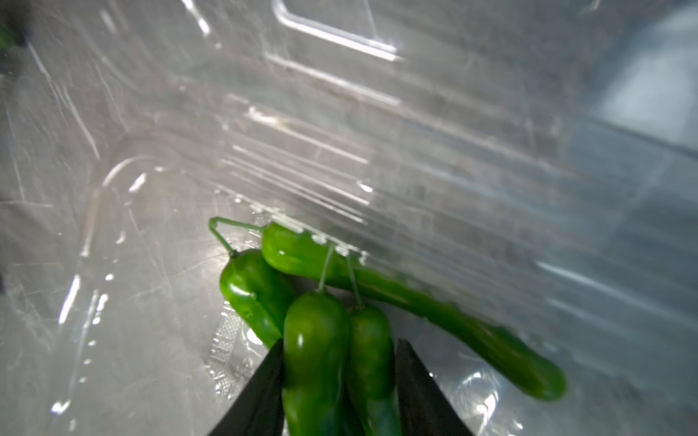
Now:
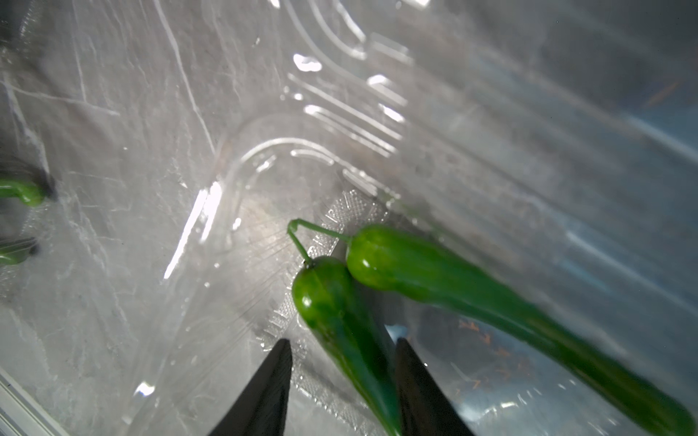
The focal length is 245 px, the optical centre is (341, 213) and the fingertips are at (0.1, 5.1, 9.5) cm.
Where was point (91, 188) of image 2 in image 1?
[34, 275]
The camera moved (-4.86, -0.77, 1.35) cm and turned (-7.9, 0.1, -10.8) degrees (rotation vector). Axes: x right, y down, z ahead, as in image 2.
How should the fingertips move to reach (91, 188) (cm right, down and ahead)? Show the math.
In image 1: (34, 275)
Lens distortion: small
Corrected for the turn = (34, 275) rotated by (7.9, -0.1, 10.8) degrees = (33, 183)
Shift in x = 33 - 91 = -58 px
Pixels from centre = 33 - 341 = -308 px
Depth = (focal length × move right - pixels from centre × move ahead) / shift = (245 × (-4.86) - (-308) × 1.35) / (-58) = (-1190.7 - (-415.8)) / (-58) = -774.9 / (-58) = 13.4 cm
Right of the camera = (x - centre x) × depth / focal length = (91 - 341) × 13.4 / 245 = -13.7 cm
Down from the camera = (y - centre y) × depth / focal length = (188 - 213) × 13.4 / 245 = -1.4 cm
Offset = (right, down, depth) - fingertips = (-13.7, -1.4, 13.4) - (0.1, 5.1, 9.5) = (-13.8, -6.5, 3.9) cm
Between the fingers? no
